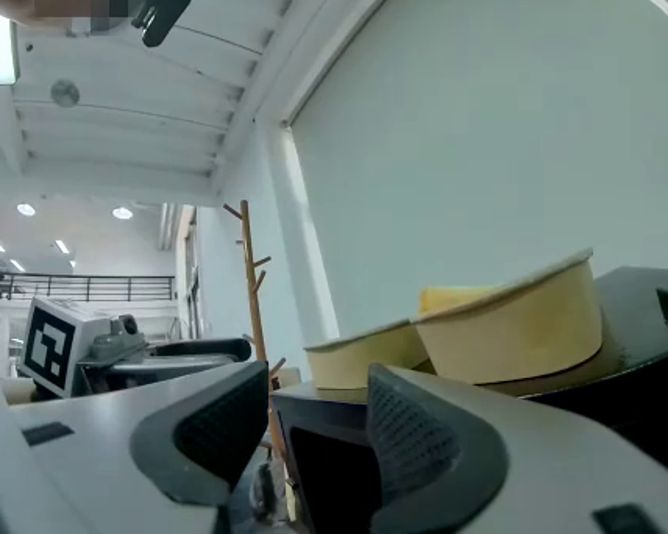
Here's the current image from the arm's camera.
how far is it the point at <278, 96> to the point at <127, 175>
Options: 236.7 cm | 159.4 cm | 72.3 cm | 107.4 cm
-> 159.4 cm
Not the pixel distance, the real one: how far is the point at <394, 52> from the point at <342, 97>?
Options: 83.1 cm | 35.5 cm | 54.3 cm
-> 35.5 cm
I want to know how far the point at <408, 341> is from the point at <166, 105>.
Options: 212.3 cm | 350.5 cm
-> 212.3 cm
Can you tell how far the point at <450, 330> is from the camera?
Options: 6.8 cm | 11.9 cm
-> 11.9 cm
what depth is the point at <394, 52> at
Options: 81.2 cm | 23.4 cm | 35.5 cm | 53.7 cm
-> 81.2 cm
